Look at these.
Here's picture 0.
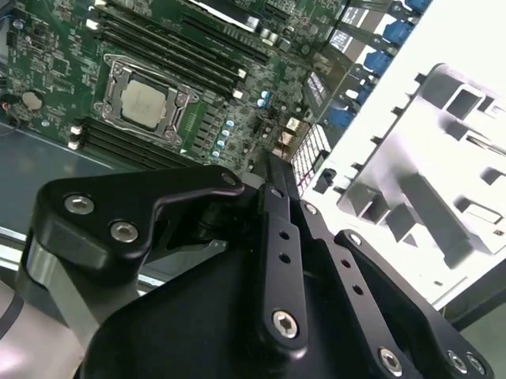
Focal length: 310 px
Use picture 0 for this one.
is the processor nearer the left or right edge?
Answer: left
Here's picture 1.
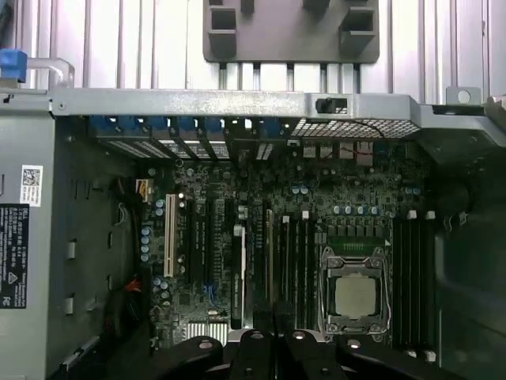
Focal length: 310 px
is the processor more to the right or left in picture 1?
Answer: right
